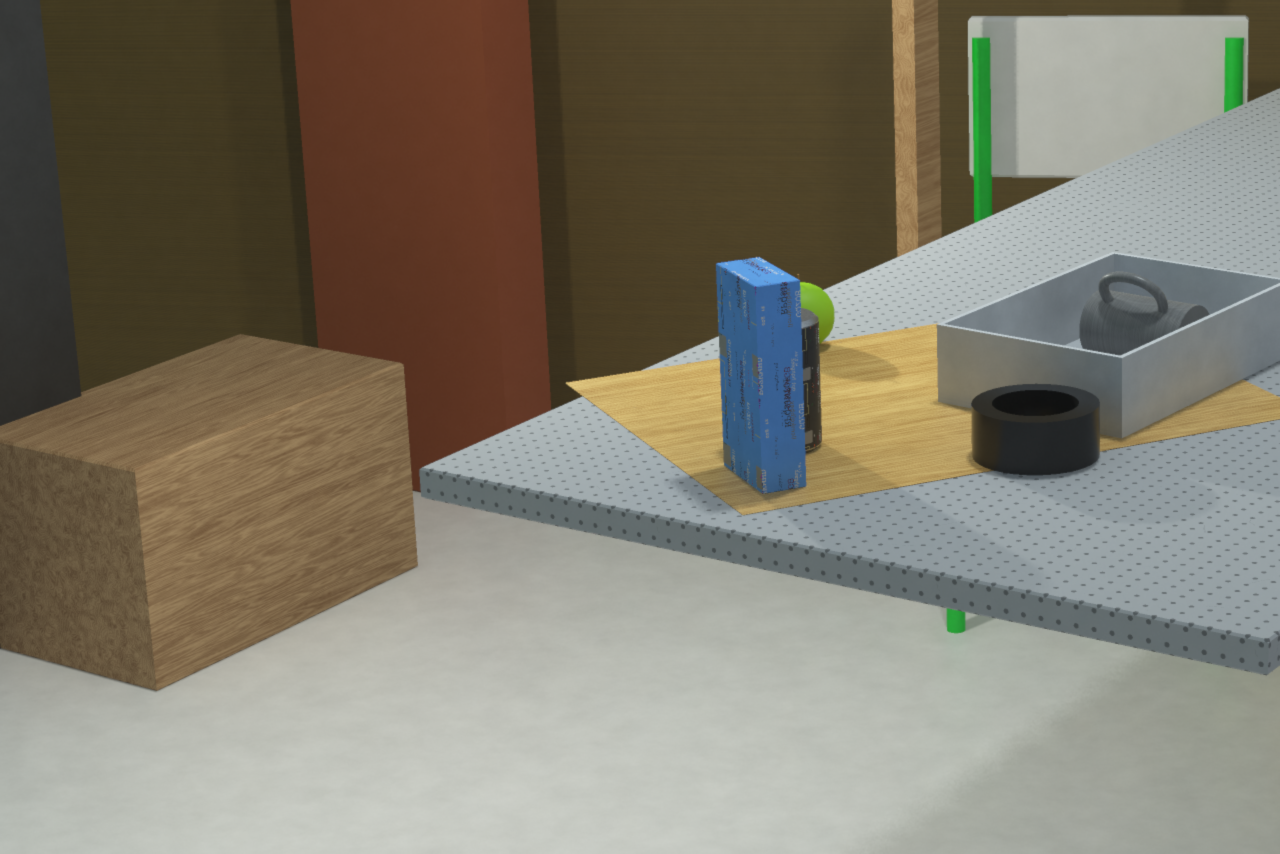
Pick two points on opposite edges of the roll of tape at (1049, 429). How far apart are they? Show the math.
Physical size: about 10.9 cm
Edge pixels: (972, 429), (1099, 429)
Size in the image = 1099 - 972 = 127 px
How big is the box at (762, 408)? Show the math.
Physical size: about 20.3 cm
Edge pixels: (757, 257), (766, 493)
Size in the image = sqrt((766 - 757)^2 + (493 - 257)^2) = 236 px
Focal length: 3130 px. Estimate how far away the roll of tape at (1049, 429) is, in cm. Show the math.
Depth = focal length * physical size / size in the image = 3130 * 10.9 / 127 = 268.6 cm
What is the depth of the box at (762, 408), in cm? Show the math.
Depth = focal length * physical size / size in the image = 3130 * 20.3 / 236 = 269.2 cm
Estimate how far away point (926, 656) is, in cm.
458.8
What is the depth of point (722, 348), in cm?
272.8
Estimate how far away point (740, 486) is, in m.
2.714
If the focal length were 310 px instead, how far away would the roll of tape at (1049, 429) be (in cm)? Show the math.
Depth = focal length * physical size / size in the image = 310 * 10.9 / 127 = 26.6 cm
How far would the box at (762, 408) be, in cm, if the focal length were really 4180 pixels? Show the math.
Depth = focal length * physical size / size in the image = 4180 * 20.3 / 236 = 359.6 cm
